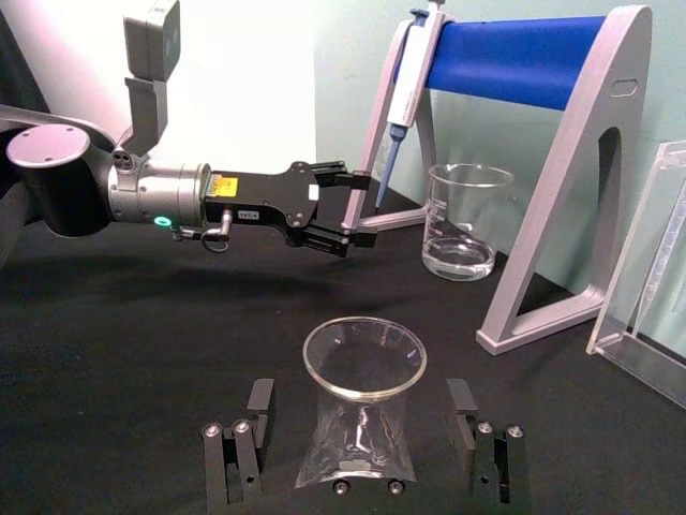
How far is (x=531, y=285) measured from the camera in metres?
0.483

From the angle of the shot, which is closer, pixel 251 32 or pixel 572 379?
pixel 572 379

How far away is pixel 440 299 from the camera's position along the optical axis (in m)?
0.453

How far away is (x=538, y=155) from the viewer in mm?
483

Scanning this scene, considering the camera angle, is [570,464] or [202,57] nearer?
[570,464]

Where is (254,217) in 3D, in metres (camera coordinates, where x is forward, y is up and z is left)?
(0.363, 0.035, 0.074)

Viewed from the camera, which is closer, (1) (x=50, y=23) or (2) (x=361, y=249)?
(2) (x=361, y=249)

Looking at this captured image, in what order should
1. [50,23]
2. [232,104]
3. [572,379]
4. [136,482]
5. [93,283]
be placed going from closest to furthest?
[136,482]
[572,379]
[93,283]
[50,23]
[232,104]

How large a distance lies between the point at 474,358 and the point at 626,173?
201mm

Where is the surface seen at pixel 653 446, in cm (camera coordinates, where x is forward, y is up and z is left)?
(28.9, -13.1, -21.6)

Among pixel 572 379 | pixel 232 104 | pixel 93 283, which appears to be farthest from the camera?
pixel 232 104

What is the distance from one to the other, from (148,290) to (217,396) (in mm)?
192

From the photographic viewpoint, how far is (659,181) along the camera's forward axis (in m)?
0.305

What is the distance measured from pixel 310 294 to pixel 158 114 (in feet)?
0.771

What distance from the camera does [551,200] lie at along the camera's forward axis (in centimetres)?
32.6

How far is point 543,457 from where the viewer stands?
281mm

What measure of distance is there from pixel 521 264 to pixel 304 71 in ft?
2.689

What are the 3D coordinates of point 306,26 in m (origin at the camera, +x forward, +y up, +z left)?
(0.951, 0.525, 0.078)

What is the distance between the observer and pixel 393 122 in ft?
1.552

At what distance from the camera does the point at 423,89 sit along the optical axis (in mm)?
513

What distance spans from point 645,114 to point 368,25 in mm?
530

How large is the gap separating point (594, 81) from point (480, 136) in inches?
10.33

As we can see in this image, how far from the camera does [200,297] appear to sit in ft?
1.476
